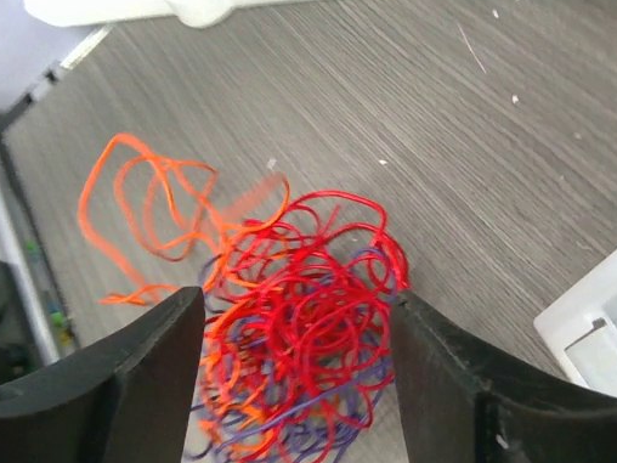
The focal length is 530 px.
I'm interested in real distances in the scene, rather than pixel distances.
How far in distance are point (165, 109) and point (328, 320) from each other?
0.225 metres

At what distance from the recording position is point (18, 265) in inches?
14.93

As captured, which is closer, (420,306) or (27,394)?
(27,394)

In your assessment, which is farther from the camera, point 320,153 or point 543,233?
point 320,153

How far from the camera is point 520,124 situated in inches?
10.25

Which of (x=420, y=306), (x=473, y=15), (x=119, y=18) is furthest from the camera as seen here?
(x=119, y=18)

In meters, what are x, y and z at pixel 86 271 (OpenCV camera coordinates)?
(-0.150, 0.027, 0.352)

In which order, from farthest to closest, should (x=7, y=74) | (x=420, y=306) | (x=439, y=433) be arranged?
1. (x=7, y=74)
2. (x=420, y=306)
3. (x=439, y=433)

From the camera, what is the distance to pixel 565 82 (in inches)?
10.17

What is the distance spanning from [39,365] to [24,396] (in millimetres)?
302

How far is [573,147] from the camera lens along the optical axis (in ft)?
0.808

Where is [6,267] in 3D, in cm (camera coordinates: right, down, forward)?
(-22.0, 2.7, 37.8)

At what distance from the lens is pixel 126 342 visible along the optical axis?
100mm

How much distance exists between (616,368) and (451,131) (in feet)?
0.469

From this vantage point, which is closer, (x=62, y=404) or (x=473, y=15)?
(x=62, y=404)

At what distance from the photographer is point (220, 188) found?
328 millimetres

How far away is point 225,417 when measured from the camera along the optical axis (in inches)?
9.27

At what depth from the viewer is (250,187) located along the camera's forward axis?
1.040 feet

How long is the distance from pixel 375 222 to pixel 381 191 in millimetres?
18

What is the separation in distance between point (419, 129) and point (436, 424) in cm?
21.1

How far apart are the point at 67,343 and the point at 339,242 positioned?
198mm

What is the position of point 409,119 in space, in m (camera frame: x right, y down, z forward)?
(0.055, -0.061, 0.288)

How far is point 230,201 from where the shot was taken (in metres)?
0.320
